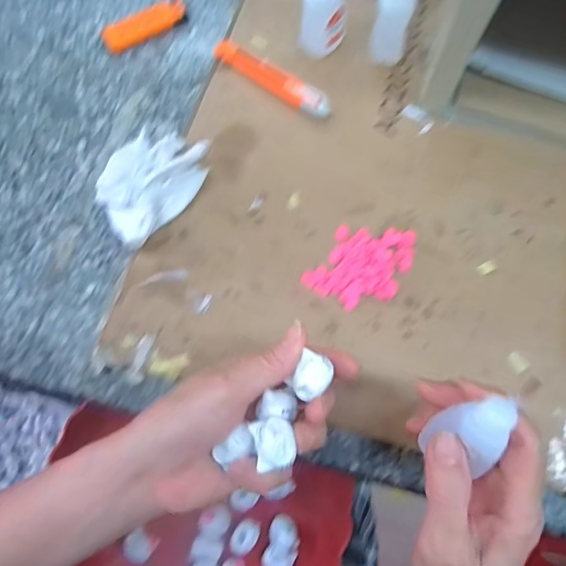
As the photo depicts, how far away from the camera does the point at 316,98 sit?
1.232 ft

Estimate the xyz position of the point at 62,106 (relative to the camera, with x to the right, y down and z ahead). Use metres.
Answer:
(-0.197, -0.159, 0.402)

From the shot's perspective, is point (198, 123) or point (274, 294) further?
point (198, 123)

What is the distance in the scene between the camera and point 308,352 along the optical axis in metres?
0.25

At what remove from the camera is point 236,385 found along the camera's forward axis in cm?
24.0

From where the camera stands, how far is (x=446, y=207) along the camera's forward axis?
14.04 inches

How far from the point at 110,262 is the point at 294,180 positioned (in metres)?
0.16

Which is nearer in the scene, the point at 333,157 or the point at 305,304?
the point at 305,304

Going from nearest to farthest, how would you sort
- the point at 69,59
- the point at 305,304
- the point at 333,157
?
the point at 305,304, the point at 333,157, the point at 69,59

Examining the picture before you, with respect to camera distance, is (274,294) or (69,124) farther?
(69,124)

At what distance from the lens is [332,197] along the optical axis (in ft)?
1.18

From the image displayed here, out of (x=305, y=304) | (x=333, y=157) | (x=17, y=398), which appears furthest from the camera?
(x=17, y=398)

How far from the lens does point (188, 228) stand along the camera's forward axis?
353 millimetres

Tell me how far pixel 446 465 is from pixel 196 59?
390mm

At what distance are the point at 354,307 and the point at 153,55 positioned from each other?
0.983ft

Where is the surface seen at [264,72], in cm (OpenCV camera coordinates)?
(-1.6, -18.6, 38.5)

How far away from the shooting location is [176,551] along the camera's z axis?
0.41 meters

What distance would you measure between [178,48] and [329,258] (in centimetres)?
25.3

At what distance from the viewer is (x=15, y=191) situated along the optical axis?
1.250ft

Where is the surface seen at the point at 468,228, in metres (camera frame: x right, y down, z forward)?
(0.150, -0.044, 0.351)

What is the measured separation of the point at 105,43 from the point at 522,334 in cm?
43.7

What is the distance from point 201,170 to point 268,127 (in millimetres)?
70

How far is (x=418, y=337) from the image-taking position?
0.33 meters
